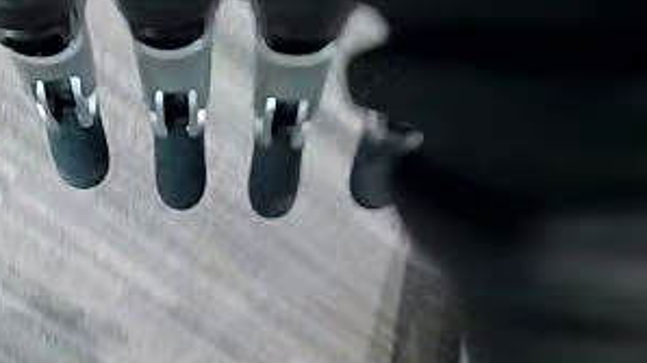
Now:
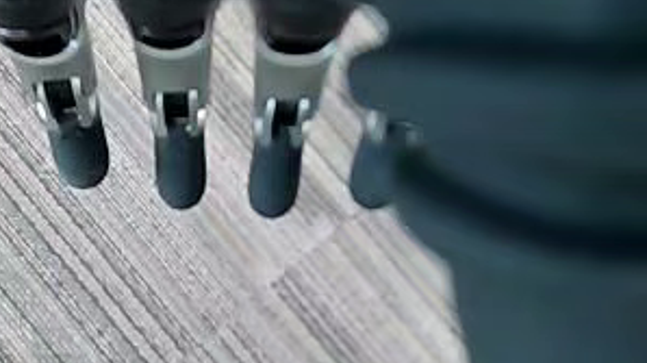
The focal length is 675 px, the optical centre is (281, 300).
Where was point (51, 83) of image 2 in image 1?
on the gripper
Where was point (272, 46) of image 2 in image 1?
on the gripper
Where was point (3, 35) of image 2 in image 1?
on the gripper
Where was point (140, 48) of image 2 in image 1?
on the gripper
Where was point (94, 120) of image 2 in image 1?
on the gripper
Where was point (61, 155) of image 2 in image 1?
on the gripper
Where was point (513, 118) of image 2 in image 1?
on the gripper
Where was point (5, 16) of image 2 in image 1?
on the gripper
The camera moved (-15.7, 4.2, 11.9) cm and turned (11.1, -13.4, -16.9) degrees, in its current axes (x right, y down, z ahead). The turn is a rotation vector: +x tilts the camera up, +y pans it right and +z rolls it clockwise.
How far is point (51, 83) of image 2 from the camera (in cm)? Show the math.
In image 1: it moves with the camera, so can't triangulate
Depth by eye ≈ 15.2 cm
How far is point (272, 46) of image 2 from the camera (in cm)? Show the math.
In image 1: it moves with the camera, so can't triangulate
Depth by eye ≈ 12.4 cm
